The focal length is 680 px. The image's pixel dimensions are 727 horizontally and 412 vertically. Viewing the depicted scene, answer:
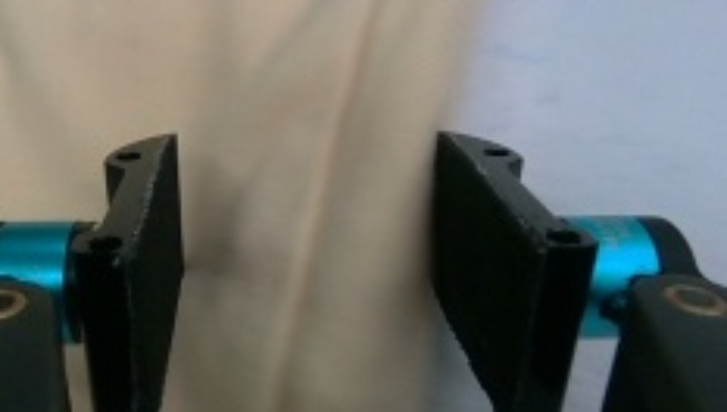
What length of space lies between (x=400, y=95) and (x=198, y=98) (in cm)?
3.8

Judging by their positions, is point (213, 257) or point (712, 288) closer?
point (712, 288)

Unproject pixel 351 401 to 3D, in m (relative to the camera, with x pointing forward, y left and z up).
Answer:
(0.096, 0.002, -0.028)

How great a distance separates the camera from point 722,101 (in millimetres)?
128

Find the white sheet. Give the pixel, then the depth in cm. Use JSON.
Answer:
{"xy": [719, 26], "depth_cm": 13.5}

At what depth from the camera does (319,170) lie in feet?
0.36

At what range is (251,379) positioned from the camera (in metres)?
0.10

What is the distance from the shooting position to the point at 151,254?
0.274 ft

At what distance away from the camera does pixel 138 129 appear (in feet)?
0.40

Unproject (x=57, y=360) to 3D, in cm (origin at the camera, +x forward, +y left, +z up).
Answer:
(6.1, 2.9, -1.5)

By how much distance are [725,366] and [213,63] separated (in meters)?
0.09

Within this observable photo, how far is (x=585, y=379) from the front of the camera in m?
0.10

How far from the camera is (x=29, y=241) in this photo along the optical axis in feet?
0.26

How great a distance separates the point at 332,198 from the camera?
0.11 metres

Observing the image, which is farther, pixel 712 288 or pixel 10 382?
pixel 712 288

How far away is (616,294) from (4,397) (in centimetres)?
6.8

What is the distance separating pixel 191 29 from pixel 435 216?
0.201 feet

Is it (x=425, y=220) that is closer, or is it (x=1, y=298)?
(x=1, y=298)
